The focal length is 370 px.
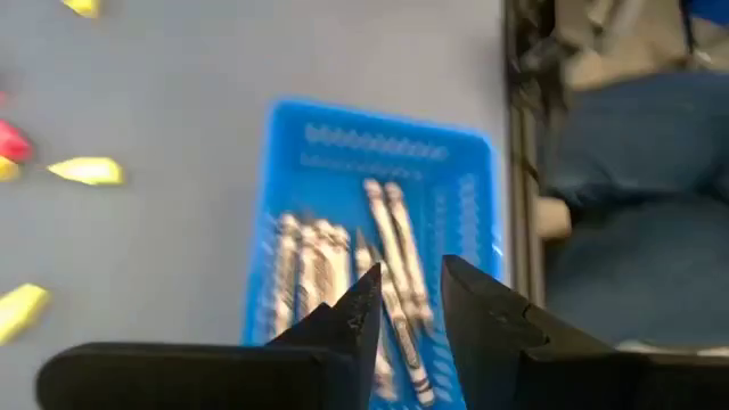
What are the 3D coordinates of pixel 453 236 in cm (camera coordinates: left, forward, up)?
(-4.7, 20.4, -1.5)

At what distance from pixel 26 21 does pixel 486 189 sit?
0.834ft

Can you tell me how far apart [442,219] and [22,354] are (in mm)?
211

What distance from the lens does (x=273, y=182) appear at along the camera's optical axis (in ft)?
0.543

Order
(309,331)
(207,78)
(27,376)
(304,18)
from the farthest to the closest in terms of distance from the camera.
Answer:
(304,18) → (207,78) → (27,376) → (309,331)

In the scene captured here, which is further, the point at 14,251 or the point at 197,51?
the point at 197,51

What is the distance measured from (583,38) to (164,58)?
264 millimetres

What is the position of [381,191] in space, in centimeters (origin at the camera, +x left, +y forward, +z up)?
(-0.8, 21.9, 1.0)

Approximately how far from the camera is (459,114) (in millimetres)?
262

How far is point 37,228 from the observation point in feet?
0.567

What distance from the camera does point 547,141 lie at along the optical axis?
26.0 centimetres

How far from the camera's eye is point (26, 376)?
0.160 m

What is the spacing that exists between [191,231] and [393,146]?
11.6 centimetres

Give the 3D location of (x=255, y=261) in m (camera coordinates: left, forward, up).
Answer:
(0.044, 0.146, -0.021)

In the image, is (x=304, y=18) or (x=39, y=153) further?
(x=304, y=18)

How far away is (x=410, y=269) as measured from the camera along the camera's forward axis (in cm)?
21.1

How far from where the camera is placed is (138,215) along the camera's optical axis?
187 mm

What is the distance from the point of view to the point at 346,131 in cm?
18.6

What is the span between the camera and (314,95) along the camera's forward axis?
0.231m

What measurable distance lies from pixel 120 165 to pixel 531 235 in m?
0.256

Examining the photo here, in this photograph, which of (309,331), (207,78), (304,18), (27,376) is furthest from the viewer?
(304,18)

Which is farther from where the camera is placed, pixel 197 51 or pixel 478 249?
pixel 197 51

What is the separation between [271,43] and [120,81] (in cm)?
8.8
